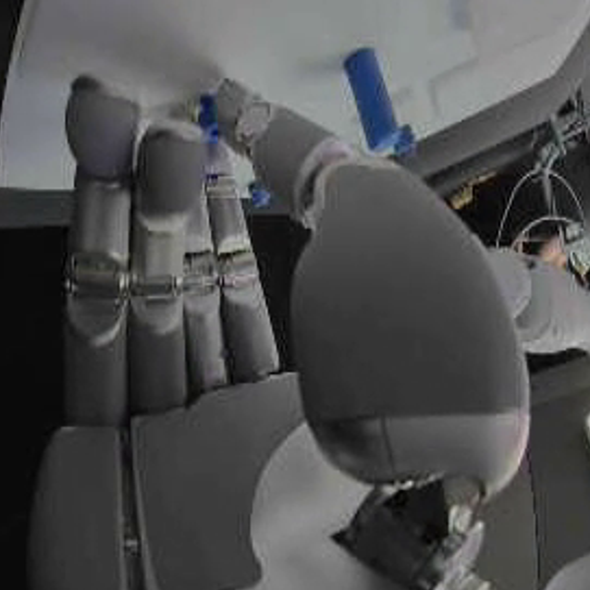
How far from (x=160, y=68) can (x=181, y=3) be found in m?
0.029

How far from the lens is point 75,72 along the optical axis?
0.244 feet

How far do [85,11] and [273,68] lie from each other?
83 mm

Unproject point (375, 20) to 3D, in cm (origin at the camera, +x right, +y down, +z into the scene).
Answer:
(3.8, -9.6, 10.3)

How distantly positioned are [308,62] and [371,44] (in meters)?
0.035

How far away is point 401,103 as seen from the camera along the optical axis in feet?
0.670

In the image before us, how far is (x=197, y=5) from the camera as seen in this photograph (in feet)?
0.225

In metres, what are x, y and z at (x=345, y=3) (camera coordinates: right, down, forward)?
(0.021, -0.088, 0.087)

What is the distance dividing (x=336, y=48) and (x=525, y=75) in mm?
247

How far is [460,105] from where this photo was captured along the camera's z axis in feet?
0.805

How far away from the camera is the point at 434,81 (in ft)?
0.595

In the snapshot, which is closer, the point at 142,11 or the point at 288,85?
the point at 142,11

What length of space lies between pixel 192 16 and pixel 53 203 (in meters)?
0.214

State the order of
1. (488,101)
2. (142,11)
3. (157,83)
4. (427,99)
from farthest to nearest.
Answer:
(488,101)
(427,99)
(157,83)
(142,11)

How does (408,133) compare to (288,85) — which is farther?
(408,133)

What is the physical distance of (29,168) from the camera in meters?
0.114

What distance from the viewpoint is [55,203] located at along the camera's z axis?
0.640ft

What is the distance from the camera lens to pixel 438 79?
0.584ft

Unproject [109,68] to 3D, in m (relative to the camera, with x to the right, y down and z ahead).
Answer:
(-0.068, -0.063, 0.078)

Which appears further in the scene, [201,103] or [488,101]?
[488,101]

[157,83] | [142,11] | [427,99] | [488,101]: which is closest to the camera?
[142,11]

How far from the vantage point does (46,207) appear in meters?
0.195
